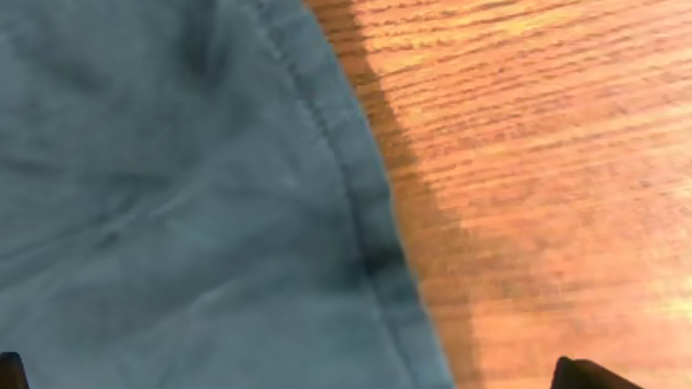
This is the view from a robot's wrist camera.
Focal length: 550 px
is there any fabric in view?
Yes, there's a piece of blue-grey cloth on the left.
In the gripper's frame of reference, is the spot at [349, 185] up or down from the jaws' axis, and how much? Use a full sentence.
The TCP, moving up or down in the tool frame to center on the spot at [349, 185], needs to go 9 mm up.
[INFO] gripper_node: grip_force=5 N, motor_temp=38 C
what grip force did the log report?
5 N
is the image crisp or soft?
It's soft and a bit blurry, especially on the left side.
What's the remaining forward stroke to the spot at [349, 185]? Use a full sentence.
Depth-wise, along the approach, the spot at [349, 185] lies in front of the fingers by 62 mm.
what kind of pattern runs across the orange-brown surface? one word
Grain
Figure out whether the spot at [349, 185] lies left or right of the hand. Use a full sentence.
Relative to the end effector, the spot at [349, 185] falls on the right.
